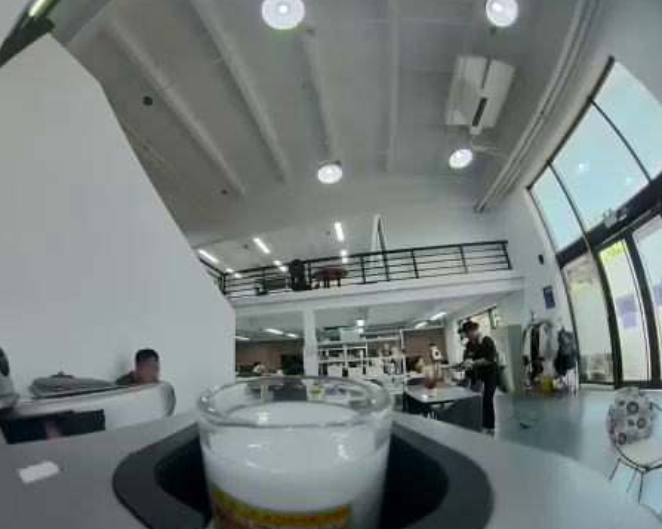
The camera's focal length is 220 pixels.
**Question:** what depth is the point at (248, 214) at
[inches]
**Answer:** 220.3 in

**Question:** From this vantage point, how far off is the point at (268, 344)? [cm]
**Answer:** 722.9 cm

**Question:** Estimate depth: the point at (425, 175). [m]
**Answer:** 5.412 m

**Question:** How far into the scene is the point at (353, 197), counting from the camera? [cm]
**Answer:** 546.7 cm

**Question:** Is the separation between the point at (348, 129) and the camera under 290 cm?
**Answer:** no

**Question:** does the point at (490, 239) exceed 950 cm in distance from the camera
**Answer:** no

